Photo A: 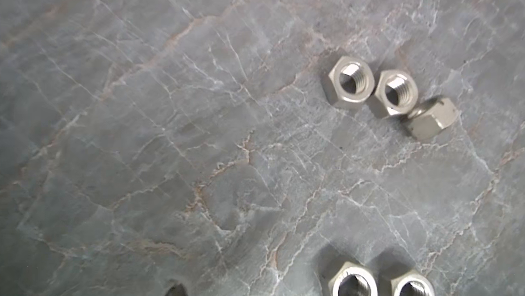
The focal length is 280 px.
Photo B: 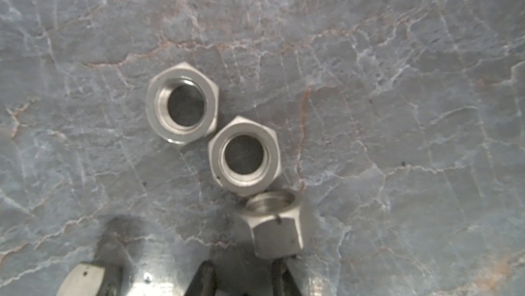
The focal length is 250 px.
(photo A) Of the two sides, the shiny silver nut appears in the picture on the right.
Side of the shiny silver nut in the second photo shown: left.
